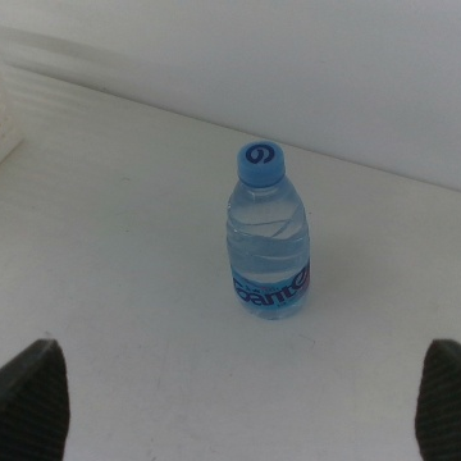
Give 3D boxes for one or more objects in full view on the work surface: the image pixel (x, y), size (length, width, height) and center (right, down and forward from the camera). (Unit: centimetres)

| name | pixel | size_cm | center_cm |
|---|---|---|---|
| clear plastic water bottle | [268, 243] | [5.2, 4.3, 16.6] | [2.8, 1.7, 42.8] |

